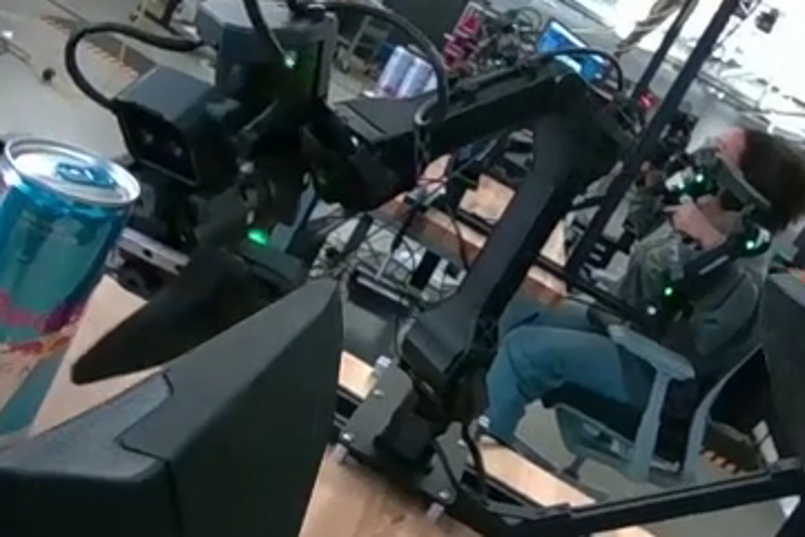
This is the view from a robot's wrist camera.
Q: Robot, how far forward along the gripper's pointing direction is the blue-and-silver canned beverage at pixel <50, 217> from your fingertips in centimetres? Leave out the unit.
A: 15.1
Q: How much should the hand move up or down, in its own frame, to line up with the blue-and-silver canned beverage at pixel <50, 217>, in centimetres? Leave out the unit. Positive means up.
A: -4.5
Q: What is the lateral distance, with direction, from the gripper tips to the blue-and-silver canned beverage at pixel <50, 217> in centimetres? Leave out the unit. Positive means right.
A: -17.3
